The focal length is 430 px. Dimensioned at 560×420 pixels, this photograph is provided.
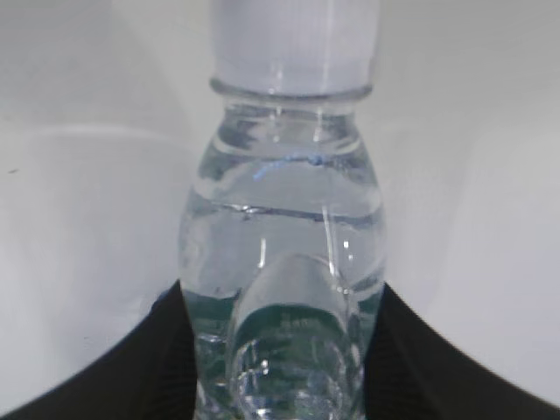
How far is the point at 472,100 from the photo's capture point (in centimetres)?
18.4

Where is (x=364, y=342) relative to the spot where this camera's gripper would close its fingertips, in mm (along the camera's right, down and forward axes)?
(20, 8, -24)

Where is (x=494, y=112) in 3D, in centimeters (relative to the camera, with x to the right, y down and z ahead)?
(9.1, -3.5, 18.6)

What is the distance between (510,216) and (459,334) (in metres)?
0.067

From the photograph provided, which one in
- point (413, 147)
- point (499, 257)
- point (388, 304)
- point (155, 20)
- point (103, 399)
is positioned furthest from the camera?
point (499, 257)

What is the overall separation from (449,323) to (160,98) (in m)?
0.176

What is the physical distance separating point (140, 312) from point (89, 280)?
28 millimetres

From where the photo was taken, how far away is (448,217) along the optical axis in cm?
20.1

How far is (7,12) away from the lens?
0.161m

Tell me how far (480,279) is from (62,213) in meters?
0.198

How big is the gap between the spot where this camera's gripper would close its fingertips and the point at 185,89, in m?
0.094

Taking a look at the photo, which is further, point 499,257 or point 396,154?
point 499,257

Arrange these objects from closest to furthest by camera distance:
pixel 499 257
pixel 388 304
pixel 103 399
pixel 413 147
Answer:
pixel 103 399 → pixel 388 304 → pixel 413 147 → pixel 499 257

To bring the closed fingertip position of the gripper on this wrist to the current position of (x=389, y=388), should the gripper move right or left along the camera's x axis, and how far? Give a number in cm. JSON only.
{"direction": "right", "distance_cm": 2.1}

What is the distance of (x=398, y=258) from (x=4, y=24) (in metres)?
0.191

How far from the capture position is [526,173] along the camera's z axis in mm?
196

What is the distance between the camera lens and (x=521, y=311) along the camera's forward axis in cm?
22.0

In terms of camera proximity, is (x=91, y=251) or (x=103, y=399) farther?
(x=91, y=251)

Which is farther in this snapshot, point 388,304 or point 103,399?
point 388,304

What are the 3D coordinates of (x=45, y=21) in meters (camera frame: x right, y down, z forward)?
(-0.089, -0.065, 0.163)

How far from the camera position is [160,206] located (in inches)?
7.50

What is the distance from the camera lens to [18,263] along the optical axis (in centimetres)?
19.5

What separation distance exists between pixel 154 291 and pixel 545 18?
206 millimetres

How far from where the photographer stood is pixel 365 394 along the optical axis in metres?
0.098

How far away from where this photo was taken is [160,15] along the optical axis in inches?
6.49

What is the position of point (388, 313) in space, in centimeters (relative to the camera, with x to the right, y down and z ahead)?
(2.2, 2.5, 9.1)

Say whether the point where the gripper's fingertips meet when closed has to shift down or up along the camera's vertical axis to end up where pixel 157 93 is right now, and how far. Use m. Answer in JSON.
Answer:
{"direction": "up", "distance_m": 0.066}
